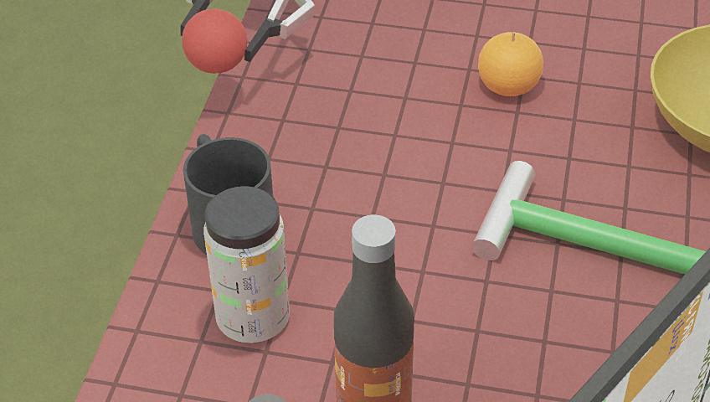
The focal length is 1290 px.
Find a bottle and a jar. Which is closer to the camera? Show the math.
Bottle: pixel (373, 322), depth ≈ 92.2 cm
Jar: pixel (247, 264), depth ≈ 103.2 cm
Compare the depths: 92.2 < 103.2
Answer: bottle
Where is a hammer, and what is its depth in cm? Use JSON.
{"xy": [569, 228], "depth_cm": 117.2}
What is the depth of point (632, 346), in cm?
53.9
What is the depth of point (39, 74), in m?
2.39
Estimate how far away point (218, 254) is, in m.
1.03
